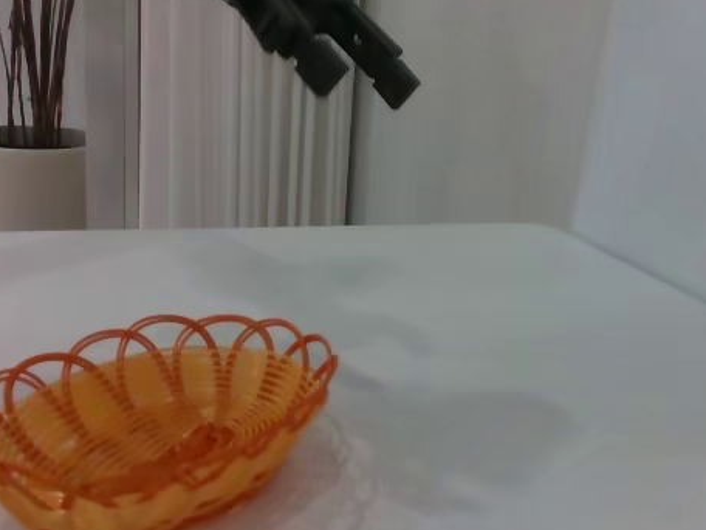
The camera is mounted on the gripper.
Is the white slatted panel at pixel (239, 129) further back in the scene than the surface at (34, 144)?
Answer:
no
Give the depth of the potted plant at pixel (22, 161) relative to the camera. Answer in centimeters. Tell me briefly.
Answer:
The distance from the camera to the potted plant at pixel (22, 161) is 193.8 cm.
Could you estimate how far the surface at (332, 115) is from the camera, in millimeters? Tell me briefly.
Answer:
From the lens, the surface at (332, 115) is about 1597 mm away.
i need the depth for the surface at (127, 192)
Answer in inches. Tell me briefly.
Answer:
The distance between the lens and the surface at (127, 192) is 66.4 in.
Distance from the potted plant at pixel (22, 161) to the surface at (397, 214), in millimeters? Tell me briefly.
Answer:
The surface at (397, 214) and the potted plant at pixel (22, 161) are 891 mm apart.
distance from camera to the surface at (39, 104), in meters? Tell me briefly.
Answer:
From the lens, the surface at (39, 104) is about 2.017 m away.
